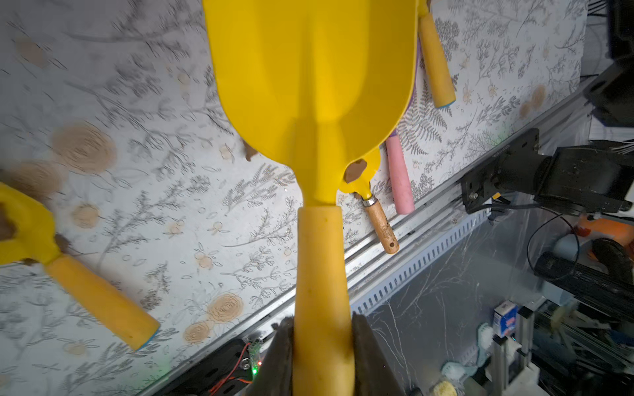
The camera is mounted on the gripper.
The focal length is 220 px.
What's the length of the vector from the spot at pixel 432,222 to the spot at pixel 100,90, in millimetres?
~445 mm

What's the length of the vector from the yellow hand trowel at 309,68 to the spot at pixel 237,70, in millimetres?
~27 mm

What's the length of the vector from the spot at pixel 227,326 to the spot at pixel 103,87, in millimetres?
~266 mm

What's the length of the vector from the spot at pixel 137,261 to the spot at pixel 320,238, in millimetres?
~239 mm

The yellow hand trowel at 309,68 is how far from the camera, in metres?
~0.086 m

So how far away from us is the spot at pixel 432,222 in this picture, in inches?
~15.4 in

